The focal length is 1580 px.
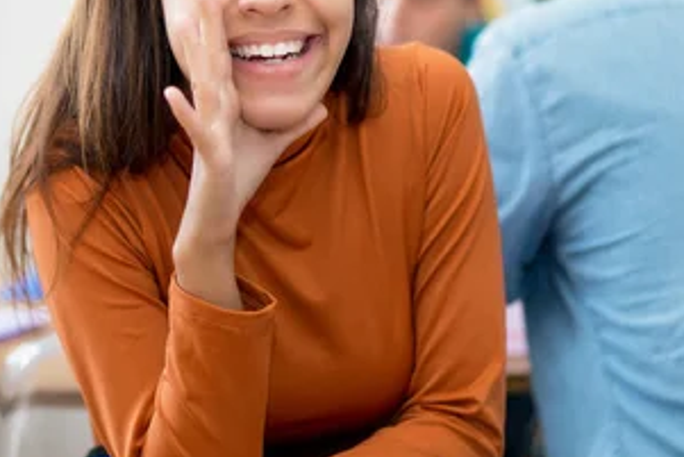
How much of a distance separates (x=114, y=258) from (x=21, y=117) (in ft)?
0.77

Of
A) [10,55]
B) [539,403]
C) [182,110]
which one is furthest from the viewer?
[10,55]

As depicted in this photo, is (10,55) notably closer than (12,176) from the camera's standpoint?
No

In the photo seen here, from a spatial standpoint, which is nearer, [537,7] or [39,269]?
[39,269]

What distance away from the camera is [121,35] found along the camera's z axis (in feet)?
4.58

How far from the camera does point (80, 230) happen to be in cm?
136

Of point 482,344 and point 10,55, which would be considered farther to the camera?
point 10,55

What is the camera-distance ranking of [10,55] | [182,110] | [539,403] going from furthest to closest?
[10,55] → [539,403] → [182,110]

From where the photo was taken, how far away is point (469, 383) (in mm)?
1431

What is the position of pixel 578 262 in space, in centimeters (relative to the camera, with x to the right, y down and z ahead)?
(24, 3, 164)

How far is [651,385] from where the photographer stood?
1548mm

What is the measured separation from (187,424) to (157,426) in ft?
0.11

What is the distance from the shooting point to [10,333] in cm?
216

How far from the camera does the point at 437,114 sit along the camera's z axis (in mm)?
1476

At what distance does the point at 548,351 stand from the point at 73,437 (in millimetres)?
608

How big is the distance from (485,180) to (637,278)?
0.20m

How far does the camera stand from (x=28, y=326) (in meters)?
2.19

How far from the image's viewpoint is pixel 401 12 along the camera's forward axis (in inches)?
118

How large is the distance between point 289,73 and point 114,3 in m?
0.18

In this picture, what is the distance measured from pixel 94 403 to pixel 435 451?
0.30 meters

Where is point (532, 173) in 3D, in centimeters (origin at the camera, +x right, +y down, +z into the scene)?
(19, -6, 163)

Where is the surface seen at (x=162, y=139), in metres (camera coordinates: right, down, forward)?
(-0.16, -0.08, 1.41)

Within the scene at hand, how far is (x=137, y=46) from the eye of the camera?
1393 millimetres
